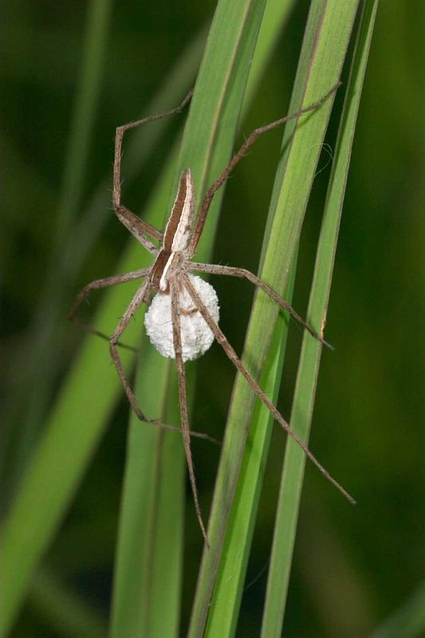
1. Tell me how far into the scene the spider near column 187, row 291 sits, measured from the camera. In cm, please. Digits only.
10.7
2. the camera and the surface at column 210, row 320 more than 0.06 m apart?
yes
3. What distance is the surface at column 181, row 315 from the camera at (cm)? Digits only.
10.8
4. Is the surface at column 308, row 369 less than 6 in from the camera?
yes
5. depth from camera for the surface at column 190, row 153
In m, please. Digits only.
0.096
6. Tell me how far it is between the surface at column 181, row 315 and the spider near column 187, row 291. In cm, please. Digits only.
0.3
